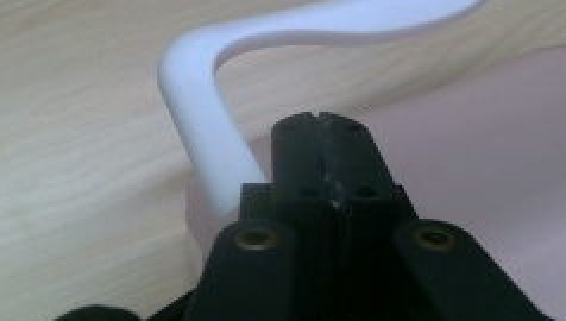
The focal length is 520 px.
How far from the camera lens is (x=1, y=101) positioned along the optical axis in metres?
0.335

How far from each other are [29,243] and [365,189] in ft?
1.005

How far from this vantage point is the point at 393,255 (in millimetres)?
74

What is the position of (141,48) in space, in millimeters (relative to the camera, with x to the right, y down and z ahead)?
(-102, -80, 364)

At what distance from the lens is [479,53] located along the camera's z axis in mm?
439

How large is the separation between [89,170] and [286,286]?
310 mm

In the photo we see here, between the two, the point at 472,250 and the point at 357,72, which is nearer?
the point at 472,250

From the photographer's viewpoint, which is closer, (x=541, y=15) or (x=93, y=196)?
(x=93, y=196)

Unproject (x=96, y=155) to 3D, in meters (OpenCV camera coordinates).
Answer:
(-0.127, -0.003, 0.347)

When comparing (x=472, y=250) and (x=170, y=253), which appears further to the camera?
(x=170, y=253)

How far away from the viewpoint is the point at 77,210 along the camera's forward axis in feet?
1.118

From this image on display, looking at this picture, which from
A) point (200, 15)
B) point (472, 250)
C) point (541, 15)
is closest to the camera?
point (472, 250)

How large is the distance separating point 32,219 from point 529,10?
0.439 metres

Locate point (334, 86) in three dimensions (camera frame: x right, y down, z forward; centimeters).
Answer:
(3.9, -5.8, 40.1)

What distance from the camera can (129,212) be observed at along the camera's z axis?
1.146ft

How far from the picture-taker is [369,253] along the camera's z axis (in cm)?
8.3

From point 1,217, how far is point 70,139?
0.065 metres

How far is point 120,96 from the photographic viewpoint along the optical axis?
0.356 m

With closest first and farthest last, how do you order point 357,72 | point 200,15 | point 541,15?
1. point 200,15
2. point 357,72
3. point 541,15

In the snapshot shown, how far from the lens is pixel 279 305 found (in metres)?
0.062

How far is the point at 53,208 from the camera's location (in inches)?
13.25

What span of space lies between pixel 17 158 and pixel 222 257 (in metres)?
0.313
